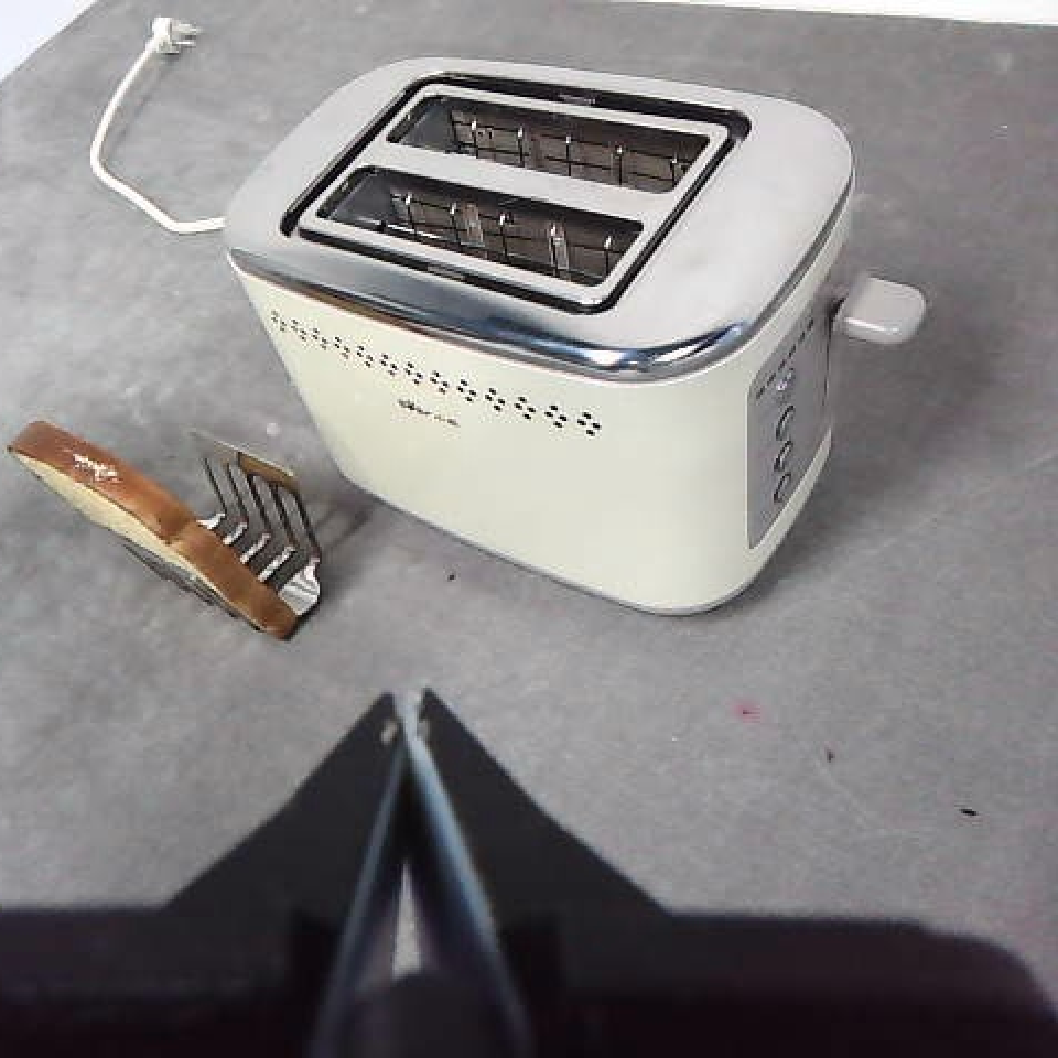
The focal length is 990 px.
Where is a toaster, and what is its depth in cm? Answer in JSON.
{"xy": [545, 292], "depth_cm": 35.8}
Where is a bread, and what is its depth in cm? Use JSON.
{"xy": [98, 483], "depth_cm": 42.6}
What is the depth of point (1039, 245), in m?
0.542
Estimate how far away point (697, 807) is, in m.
0.418
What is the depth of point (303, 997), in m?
0.063
